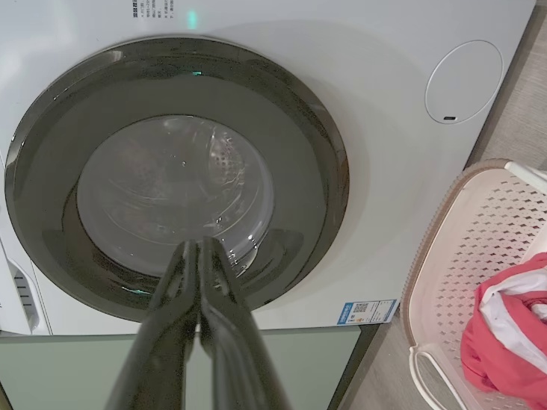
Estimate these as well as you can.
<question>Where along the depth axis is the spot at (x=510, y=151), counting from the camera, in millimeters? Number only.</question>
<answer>605</answer>
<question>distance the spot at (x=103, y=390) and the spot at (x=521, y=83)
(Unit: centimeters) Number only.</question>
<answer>92.4</answer>
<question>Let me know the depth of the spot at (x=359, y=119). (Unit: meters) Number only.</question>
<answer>0.543</answer>
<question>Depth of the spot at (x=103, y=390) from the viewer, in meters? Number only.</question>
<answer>0.735</answer>
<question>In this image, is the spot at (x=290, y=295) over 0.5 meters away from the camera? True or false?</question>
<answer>true</answer>
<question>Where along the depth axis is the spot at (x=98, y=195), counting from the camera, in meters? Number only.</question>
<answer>0.509</answer>
